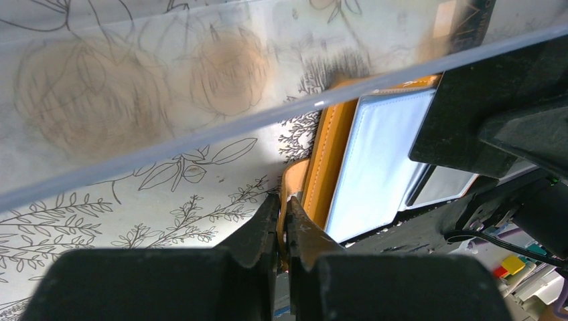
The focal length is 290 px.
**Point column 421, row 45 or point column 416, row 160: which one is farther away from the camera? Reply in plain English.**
Out of point column 421, row 45 and point column 416, row 160, the one further from the camera is point column 416, row 160.

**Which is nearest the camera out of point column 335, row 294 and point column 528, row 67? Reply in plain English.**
Checking point column 335, row 294 against point column 528, row 67, the one with less depth is point column 335, row 294.

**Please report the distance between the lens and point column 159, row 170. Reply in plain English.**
In this image, the depth of point column 159, row 170 is roughly 111 mm.

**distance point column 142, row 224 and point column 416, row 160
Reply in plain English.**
The estimated distance from point column 416, row 160 to point column 142, row 224 is 146 mm.

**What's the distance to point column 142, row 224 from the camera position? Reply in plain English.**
The depth at point column 142, row 224 is 124 mm.

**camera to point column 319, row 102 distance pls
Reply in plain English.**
Measured from the camera, point column 319, row 102 is 120 mm away.

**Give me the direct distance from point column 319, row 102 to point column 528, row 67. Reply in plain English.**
The 3D distance between point column 319, row 102 and point column 528, row 67 comes to 100 mm.

